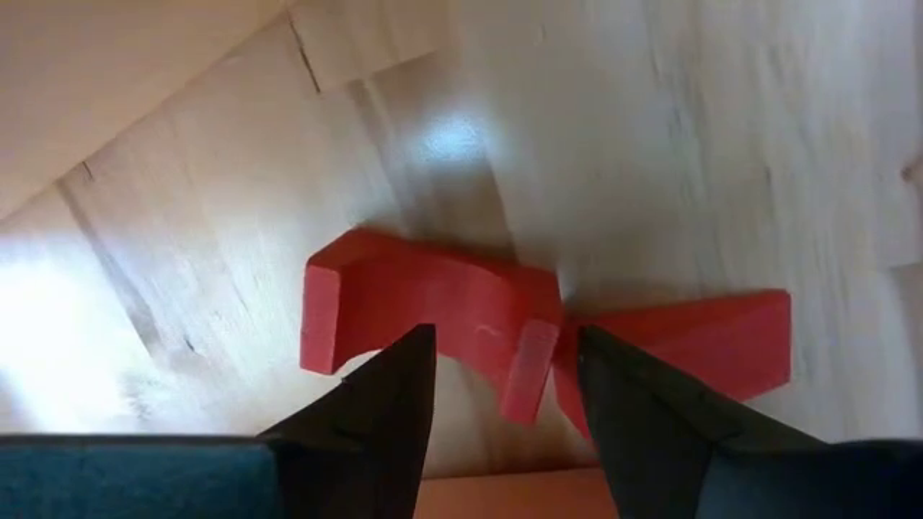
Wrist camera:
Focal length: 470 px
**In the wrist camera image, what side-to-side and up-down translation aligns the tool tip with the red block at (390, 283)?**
left 2.8 centimeters / up 1.2 centimeters

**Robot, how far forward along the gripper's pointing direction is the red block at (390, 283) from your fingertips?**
~0.9 centimeters

